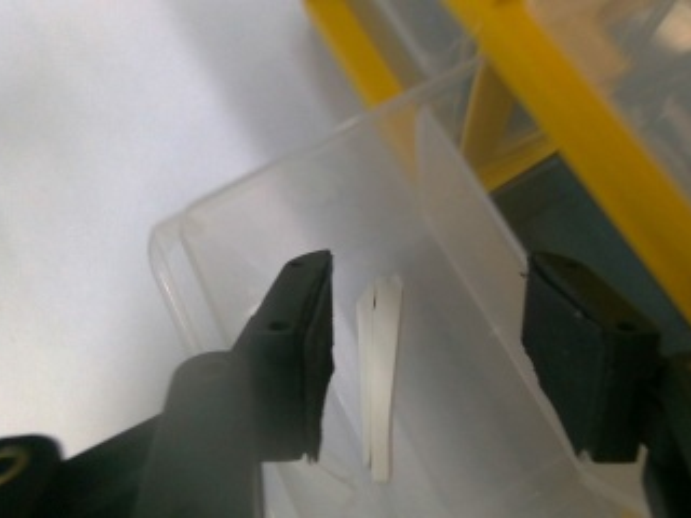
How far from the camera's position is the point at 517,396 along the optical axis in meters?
0.188

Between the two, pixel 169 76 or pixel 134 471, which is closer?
pixel 134 471

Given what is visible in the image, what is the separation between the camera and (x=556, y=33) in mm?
99

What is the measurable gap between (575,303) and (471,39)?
0.248 ft

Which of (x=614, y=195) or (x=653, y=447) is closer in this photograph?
(x=653, y=447)

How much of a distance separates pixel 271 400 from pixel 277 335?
1.1 cm

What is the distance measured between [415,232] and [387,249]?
0.051 ft

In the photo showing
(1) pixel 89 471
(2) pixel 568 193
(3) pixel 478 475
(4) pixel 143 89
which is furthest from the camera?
(4) pixel 143 89

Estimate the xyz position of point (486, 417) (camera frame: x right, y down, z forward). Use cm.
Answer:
(5.8, 6.5, 18.7)

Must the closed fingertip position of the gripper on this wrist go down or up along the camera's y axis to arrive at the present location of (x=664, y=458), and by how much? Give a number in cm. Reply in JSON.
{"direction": "down", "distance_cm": 2.2}

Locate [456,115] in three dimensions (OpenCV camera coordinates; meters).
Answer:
(0.031, -0.040, 0.129)

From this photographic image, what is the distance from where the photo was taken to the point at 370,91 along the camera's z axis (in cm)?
22.0

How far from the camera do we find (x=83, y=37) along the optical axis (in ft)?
0.915

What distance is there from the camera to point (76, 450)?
20.7 cm

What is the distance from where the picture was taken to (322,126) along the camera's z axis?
242 mm

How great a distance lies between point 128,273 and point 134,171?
5.4 centimetres

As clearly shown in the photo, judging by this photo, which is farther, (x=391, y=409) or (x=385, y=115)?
(x=385, y=115)

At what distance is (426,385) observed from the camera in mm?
195

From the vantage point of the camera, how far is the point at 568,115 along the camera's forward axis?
0.320 ft

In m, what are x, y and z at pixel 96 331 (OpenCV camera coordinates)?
(-0.112, 0.033, 0.222)

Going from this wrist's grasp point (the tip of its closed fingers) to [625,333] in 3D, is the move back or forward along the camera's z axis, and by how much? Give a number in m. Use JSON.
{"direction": "back", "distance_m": 0.045}

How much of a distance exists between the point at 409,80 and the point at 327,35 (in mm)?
54

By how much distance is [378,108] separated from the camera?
0.707 ft

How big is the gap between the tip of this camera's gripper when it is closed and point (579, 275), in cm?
3.6

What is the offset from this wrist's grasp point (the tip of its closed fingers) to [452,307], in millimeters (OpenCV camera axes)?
(28, 15, 92)

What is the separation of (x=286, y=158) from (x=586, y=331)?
19.0cm

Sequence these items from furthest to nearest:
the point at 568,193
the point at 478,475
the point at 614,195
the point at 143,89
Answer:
1. the point at 143,89
2. the point at 568,193
3. the point at 478,475
4. the point at 614,195
